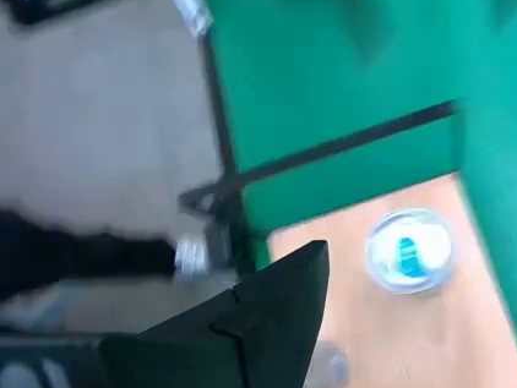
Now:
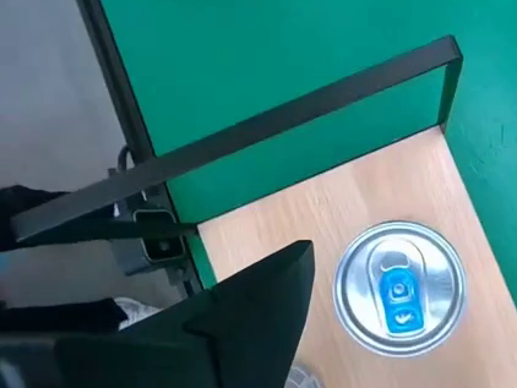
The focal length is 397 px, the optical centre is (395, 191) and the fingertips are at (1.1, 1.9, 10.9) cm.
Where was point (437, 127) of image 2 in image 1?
[452, 174]
